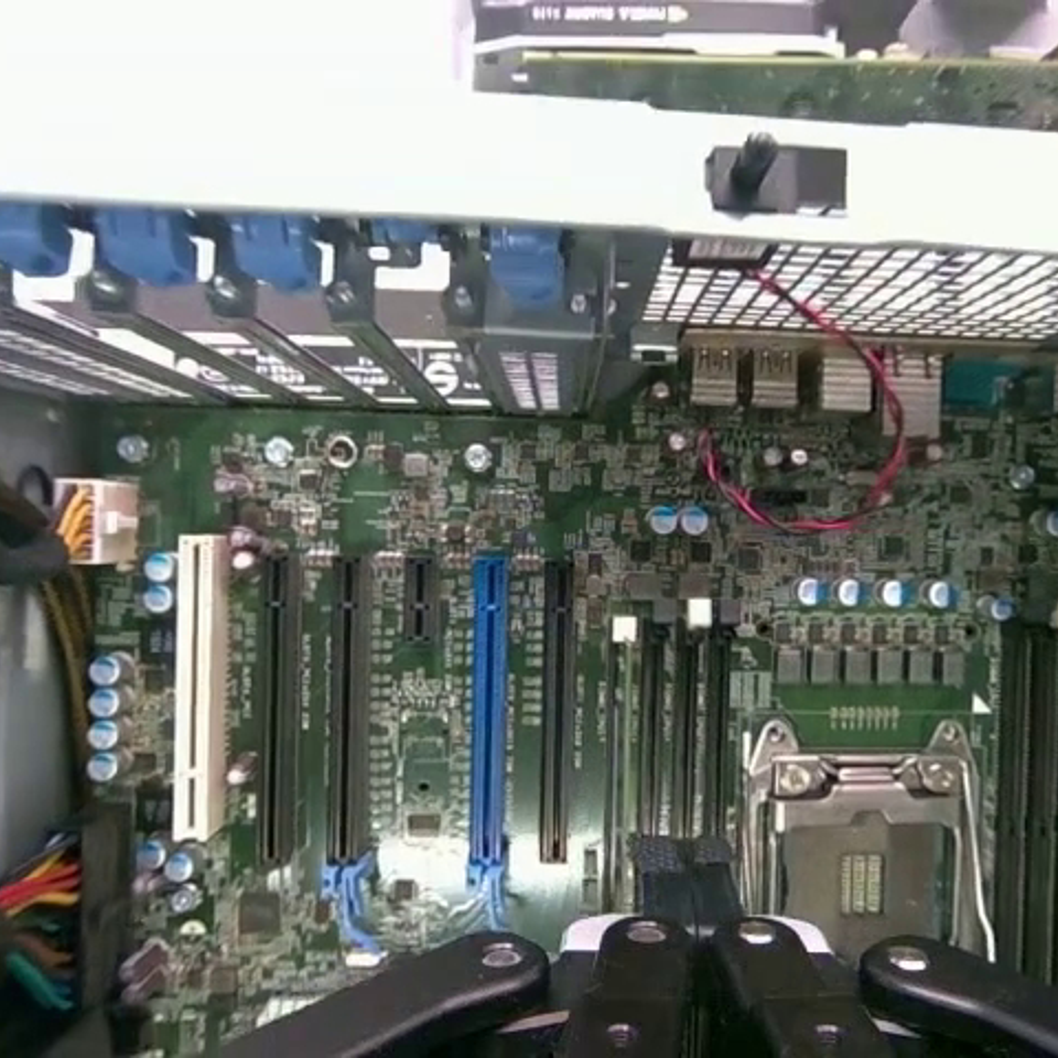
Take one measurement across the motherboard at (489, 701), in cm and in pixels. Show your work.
Physical size ≈ 27.4 cm
Edge pixels: (101, 734), (1010, 658)
Size in pixels = √((1010 − 101)² + (734 − 658)²) = 912 px
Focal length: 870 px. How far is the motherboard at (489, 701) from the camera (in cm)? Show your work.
Depth = focal length × physical size ÷ size in pixels = 870 × 27.4 ÷ 912 = 26.1 cm
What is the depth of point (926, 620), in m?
0.27
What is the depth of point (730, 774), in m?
0.27
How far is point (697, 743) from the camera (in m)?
0.27
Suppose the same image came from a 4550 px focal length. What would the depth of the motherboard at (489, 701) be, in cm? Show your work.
Depth = focal length × physical size ÷ size in pixels = 4550 × 27.4 ÷ 912 = 136.7 cm
